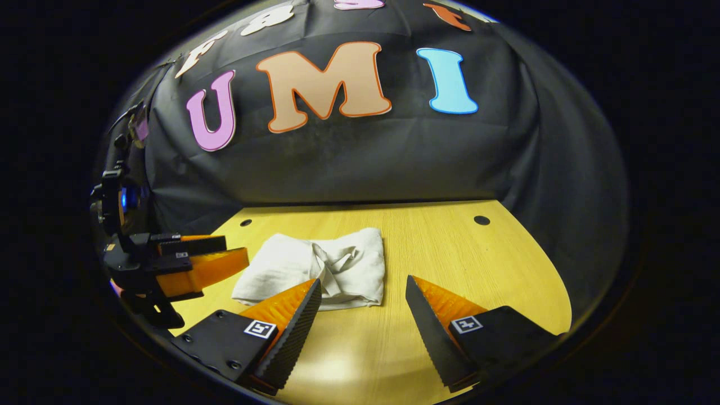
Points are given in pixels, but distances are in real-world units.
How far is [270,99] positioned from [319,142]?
226 millimetres

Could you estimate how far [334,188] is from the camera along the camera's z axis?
23.18 inches

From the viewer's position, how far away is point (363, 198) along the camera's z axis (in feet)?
2.01

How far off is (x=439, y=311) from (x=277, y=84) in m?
0.62

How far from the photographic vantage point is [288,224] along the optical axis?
1.959 feet

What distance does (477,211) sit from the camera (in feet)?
1.70

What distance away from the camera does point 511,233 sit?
1.245 feet

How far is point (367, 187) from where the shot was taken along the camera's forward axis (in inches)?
22.81

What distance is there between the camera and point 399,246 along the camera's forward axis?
0.44 meters

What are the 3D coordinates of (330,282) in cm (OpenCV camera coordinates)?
(-4.9, 13.8, 27.2)

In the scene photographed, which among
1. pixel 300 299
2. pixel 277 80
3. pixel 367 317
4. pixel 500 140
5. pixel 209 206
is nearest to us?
pixel 300 299

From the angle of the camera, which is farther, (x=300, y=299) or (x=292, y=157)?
(x=292, y=157)

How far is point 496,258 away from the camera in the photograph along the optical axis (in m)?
0.32

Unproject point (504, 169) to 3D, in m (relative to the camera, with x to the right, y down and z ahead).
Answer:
(0.521, -0.159, 0.489)

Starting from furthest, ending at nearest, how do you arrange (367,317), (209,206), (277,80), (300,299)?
1. (209,206)
2. (277,80)
3. (367,317)
4. (300,299)

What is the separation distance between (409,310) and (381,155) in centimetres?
45.7

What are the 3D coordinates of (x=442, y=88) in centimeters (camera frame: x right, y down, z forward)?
(24.8, -40.9, 39.2)

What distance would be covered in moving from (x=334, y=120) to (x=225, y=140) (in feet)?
1.23

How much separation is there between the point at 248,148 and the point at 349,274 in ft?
1.75

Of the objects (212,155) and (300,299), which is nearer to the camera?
(300,299)

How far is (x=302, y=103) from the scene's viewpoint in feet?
1.36

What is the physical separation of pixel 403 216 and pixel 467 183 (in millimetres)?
262

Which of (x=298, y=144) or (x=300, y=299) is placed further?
(x=298, y=144)
